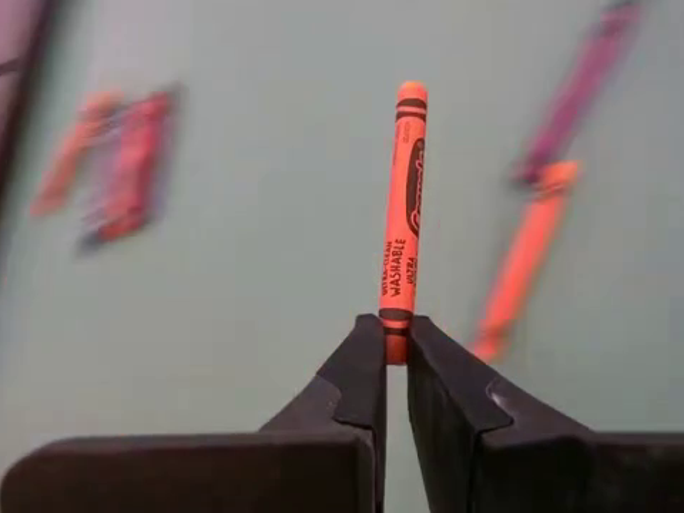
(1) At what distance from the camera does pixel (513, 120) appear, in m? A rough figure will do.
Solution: about 0.21m
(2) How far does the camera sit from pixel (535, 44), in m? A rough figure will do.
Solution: about 0.22m
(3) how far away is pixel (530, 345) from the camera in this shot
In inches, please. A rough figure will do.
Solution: about 7in
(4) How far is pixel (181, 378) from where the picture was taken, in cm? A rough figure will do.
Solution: about 25cm
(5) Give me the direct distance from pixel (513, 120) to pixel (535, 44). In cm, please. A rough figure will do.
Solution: about 4cm
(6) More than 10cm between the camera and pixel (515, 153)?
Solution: yep
